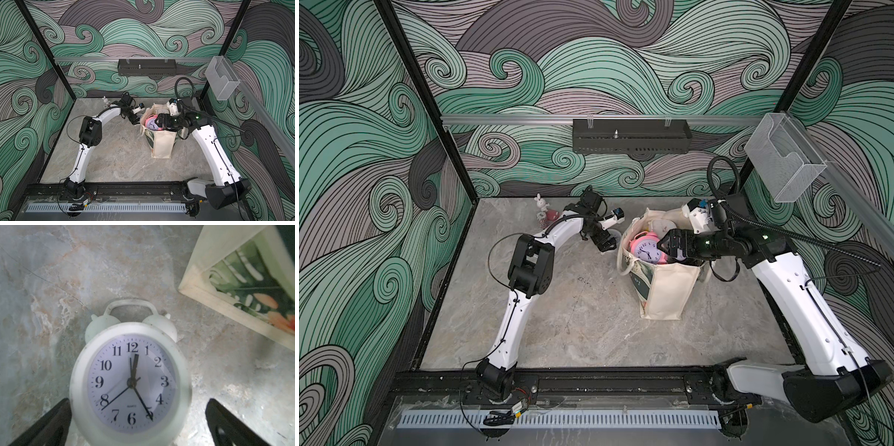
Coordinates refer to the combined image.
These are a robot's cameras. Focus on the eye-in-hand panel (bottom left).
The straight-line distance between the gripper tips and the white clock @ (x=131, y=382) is 1.3 centimeters.
